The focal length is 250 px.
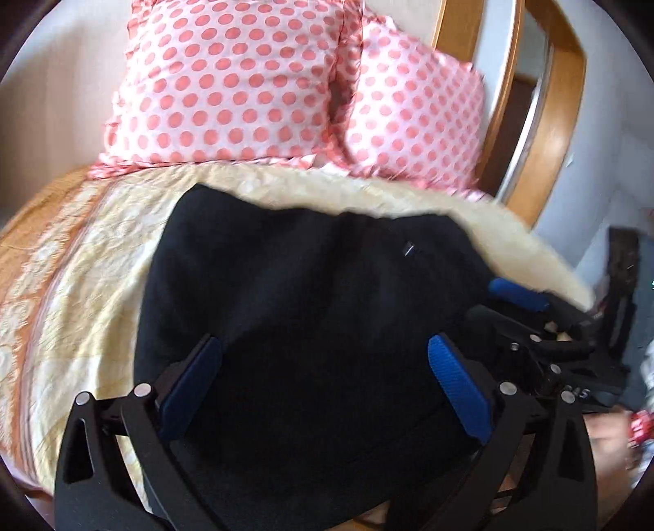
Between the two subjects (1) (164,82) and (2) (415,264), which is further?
(1) (164,82)

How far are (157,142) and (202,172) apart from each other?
117 mm

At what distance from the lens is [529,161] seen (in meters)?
1.19

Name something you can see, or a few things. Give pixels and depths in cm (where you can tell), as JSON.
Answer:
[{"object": "bed", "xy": [81, 286]}, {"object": "black pants", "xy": [310, 311], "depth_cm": 14.5}]

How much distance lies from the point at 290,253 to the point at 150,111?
394mm

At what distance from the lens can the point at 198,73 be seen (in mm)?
290

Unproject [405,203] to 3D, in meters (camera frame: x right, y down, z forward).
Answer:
(0.131, -0.106, 0.394)

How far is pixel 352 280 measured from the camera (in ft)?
0.56

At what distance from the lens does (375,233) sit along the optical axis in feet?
0.70

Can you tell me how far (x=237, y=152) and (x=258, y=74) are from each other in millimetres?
151

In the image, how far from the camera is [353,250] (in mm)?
191

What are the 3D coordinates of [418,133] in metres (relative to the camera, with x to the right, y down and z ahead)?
(0.194, -0.283, 0.453)

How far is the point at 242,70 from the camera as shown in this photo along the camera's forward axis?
1.039 feet

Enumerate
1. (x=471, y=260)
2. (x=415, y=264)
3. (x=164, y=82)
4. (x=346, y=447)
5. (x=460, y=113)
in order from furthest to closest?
(x=460, y=113) > (x=164, y=82) > (x=471, y=260) > (x=415, y=264) > (x=346, y=447)

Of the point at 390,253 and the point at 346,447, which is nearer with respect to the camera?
the point at 346,447

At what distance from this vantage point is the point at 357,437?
0.324 feet

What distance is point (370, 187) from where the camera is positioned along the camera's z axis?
41.5cm

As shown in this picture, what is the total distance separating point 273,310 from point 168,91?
0.43 metres
